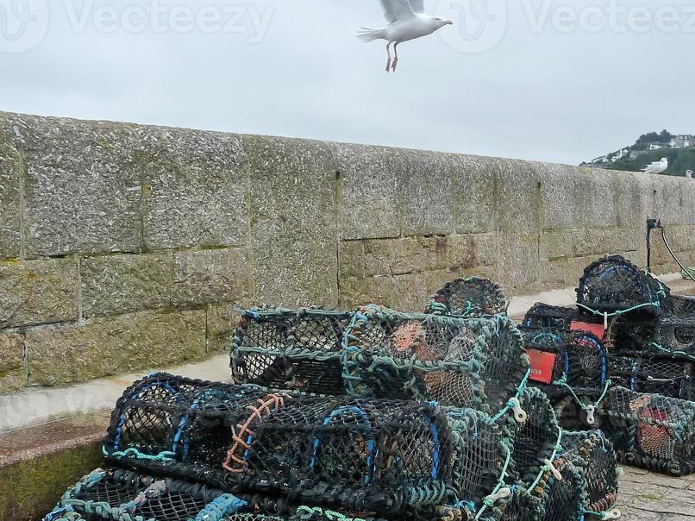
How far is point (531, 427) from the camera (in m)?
3.592
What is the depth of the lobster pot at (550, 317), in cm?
572.3
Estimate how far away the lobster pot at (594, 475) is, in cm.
384.2
